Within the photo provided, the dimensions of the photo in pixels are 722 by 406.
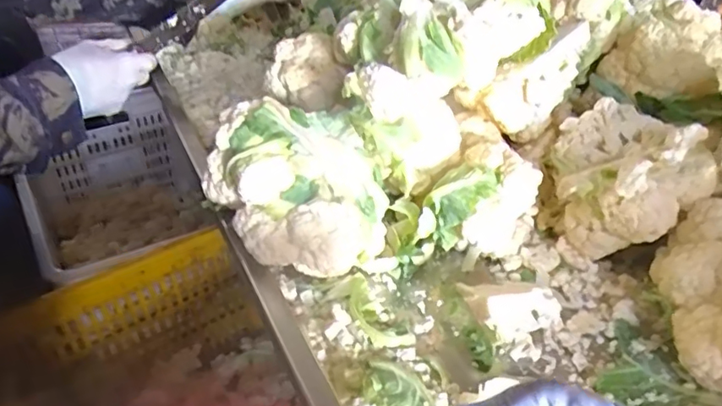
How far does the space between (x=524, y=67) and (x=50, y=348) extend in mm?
688

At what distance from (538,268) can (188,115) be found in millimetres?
497

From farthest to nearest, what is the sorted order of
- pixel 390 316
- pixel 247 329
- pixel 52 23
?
1. pixel 52 23
2. pixel 247 329
3. pixel 390 316

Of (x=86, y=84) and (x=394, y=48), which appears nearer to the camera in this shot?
(x=394, y=48)

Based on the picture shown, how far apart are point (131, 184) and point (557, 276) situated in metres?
0.964

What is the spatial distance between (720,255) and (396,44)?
338mm

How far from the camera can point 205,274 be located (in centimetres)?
82.0

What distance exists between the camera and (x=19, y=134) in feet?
2.032

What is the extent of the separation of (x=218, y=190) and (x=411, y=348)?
0.218 meters

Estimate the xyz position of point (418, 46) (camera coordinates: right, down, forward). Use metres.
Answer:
(0.055, -0.149, 0.529)

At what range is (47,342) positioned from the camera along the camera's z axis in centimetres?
72.6

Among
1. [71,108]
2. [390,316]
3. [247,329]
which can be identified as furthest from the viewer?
[247,329]

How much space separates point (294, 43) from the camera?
664 mm

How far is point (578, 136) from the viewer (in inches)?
23.28

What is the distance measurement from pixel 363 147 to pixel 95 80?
0.370 metres

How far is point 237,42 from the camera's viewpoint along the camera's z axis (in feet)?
3.415

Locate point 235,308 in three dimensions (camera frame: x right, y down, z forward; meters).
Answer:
(-0.202, 0.169, 0.898)

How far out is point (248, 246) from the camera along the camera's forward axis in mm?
477

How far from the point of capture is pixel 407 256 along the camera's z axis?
55.2 cm

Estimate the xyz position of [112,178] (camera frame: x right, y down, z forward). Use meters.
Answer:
(-0.529, -0.053, 1.188)

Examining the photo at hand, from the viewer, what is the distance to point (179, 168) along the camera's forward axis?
4.070ft

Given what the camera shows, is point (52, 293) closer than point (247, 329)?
Yes

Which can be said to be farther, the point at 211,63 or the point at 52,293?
the point at 211,63
